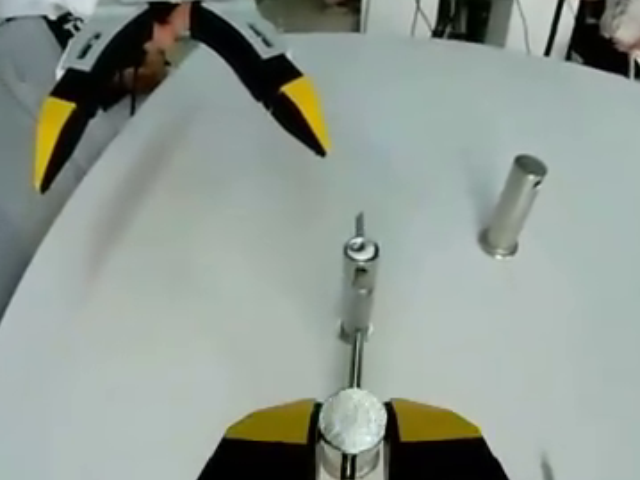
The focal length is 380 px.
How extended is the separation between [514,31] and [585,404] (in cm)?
202.7

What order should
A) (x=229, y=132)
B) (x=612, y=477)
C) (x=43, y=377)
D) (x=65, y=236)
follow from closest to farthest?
(x=612, y=477) → (x=43, y=377) → (x=65, y=236) → (x=229, y=132)

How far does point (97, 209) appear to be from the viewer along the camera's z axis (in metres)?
0.254

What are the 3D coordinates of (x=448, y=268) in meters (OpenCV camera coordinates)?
(0.074, 0.017, 0.211)

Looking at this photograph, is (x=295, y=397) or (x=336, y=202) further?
(x=336, y=202)

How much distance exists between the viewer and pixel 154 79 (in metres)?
0.749

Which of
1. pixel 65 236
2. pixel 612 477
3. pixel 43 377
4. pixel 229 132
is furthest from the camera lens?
pixel 229 132

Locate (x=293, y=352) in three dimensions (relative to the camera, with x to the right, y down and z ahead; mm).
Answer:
(-13, 55, 180)

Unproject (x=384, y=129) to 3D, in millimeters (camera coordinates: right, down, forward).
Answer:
(54, -94, 310)

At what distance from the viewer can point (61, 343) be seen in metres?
0.179

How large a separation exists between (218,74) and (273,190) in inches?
9.22

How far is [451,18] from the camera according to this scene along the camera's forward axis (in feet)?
7.035

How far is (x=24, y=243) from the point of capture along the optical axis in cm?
24.8

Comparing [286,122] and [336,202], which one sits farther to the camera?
[336,202]

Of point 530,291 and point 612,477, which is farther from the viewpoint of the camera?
point 530,291

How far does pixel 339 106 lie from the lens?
0.338 metres

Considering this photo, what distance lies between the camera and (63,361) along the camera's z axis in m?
0.172

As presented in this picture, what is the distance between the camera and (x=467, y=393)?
0.524 feet

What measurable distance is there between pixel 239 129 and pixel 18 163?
0.207 m

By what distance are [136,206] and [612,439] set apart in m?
0.335

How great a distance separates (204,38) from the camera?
0.730 ft

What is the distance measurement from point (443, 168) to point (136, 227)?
0.226 metres

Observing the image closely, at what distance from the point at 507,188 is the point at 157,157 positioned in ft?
0.867
